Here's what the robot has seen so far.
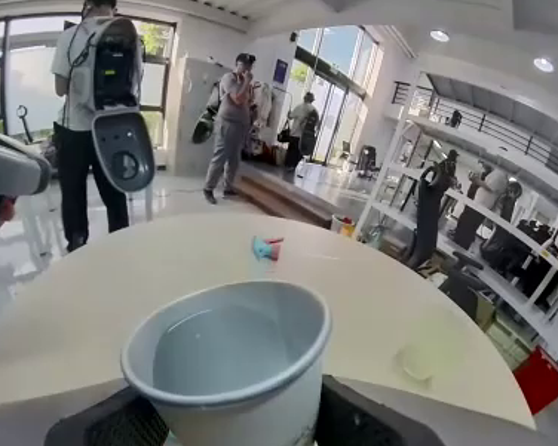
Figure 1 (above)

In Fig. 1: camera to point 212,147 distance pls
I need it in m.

3.76

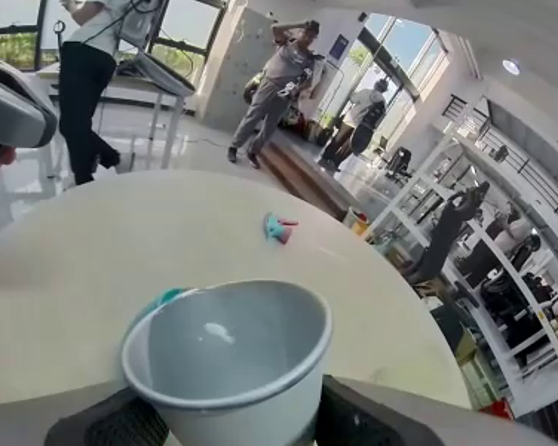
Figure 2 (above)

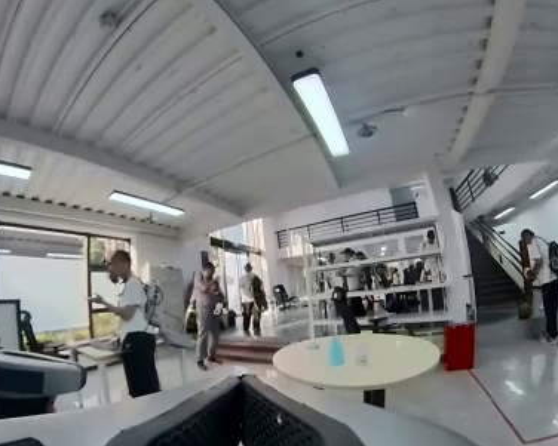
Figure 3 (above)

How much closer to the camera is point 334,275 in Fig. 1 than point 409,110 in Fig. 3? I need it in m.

1.44

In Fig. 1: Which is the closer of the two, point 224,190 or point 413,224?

point 413,224

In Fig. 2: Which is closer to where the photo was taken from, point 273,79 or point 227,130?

point 273,79

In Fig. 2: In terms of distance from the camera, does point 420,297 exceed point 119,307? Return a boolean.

true

